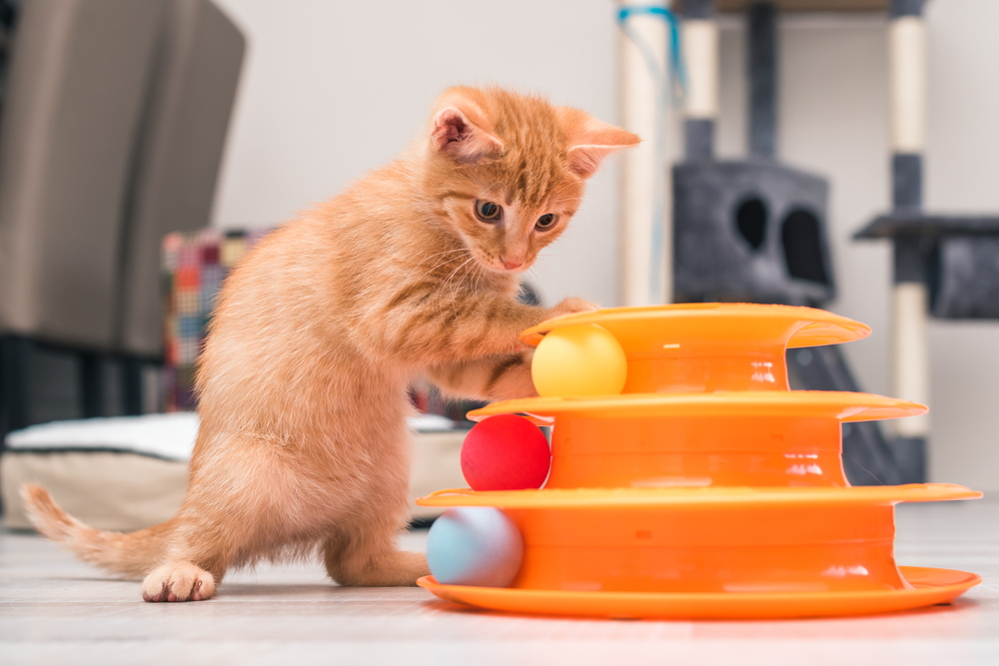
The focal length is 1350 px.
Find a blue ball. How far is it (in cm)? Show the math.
Position in the image: (475, 547)
Edge pixels: (427, 544), (522, 550)
Size in the image = sqrt((522 - 427)**2 + (550 - 544)**2) = 95 px
Actual size ~ 4.1 cm
Distance from the camera = focal length * actual size / size in the image = 1350 * 4.1 / 95 = 58.3 cm
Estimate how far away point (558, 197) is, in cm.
69.6
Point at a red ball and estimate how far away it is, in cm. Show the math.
Position in the image: (505, 454)
Edge pixels: (462, 456), (550, 453)
Size in the image = sqrt((550 - 462)**2 + (456 - 453)**2) = 88 px
Actual size ~ 4.1 cm
Distance from the camera = focal length * actual size / size in the image = 1350 * 4.1 / 88 = 62.9 cm
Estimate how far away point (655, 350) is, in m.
0.580
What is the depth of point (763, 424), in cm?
55.6
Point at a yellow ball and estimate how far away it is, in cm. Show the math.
Position in the image: (579, 362)
Edge pixels: (530, 364), (626, 360)
Size in the image = sqrt((626 - 530)**2 + (364 - 360)**2) = 96 px
Actual size ~ 4.1 cm
Distance from the camera = focal length * actual size / size in the image = 1350 * 4.1 / 96 = 57.7 cm
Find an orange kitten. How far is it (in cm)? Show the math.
Position in the image: (363, 347)
Edge pixels: (153, 597), (562, 108)
Size in the image = sqrt((562 - 153)**2 + (597 - 108)**2) = 637 px
Actual size ~ 32.1 cm
Distance from the camera = focal length * actual size / size in the image = 1350 * 32.1 / 637 = 68.0 cm
